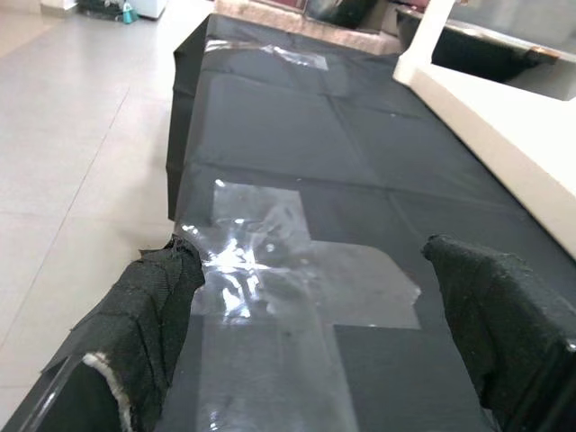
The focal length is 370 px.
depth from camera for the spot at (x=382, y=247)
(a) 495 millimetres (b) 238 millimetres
b

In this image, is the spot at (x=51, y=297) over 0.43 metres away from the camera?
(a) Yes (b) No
a

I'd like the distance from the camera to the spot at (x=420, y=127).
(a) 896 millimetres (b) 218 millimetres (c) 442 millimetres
c

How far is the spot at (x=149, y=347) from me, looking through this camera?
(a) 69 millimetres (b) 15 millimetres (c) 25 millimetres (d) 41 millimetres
a

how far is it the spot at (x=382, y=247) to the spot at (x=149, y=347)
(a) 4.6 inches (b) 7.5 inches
b

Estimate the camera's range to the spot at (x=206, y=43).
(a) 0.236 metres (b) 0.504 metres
b

